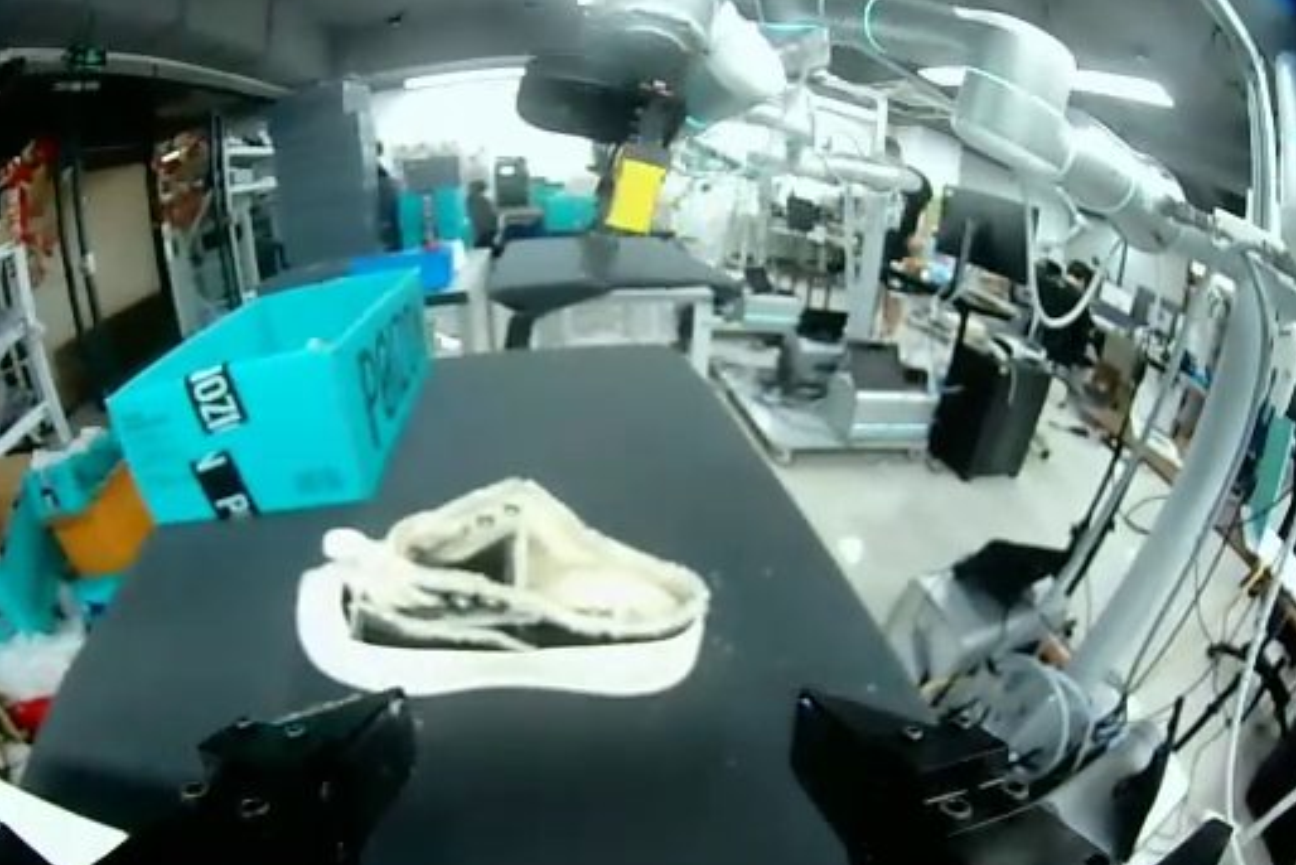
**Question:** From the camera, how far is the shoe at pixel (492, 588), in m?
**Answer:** ~0.267 m

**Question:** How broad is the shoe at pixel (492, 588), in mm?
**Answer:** ~124 mm

